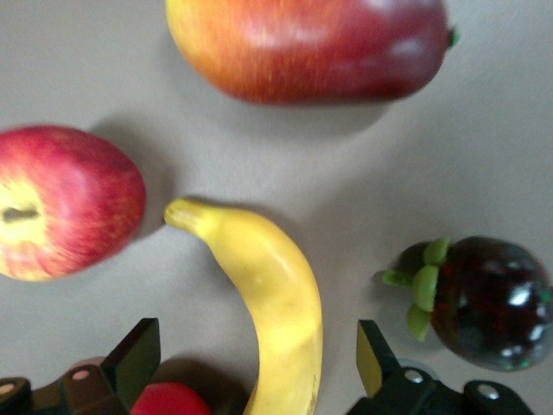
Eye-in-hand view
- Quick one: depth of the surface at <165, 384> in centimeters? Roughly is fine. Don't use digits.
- nineteen centimetres
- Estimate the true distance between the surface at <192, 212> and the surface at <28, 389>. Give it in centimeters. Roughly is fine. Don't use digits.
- ten centimetres
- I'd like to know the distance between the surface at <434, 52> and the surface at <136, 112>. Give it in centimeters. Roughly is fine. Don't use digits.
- fifteen centimetres
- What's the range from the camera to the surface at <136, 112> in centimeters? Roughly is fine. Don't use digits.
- nineteen centimetres
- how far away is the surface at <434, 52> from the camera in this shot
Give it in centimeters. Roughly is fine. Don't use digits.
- thirteen centimetres
